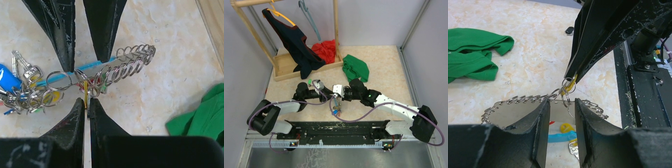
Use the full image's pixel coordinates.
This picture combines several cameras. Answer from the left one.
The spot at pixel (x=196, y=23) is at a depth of 38.5 centimeters.
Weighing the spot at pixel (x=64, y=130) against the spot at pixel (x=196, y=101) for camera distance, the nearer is the spot at pixel (x=64, y=130).
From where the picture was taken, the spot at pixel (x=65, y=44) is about 12.4 centimeters away.
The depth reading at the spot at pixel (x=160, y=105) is 34.2 centimeters.
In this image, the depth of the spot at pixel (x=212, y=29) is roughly 38.5 centimeters.
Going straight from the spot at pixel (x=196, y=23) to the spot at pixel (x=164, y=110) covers 18.5 centimeters.
